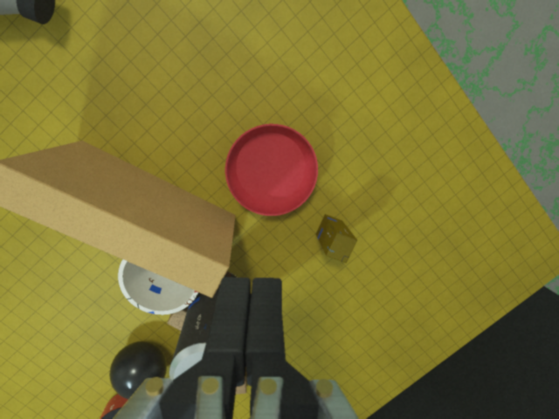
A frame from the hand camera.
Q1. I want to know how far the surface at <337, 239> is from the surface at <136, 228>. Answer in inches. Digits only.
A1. 6.8

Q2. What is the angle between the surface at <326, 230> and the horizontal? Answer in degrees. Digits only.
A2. 90

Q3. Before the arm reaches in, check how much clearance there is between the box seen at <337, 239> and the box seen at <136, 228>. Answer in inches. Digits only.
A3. 3.4

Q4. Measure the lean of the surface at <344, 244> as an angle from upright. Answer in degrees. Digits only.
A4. 90

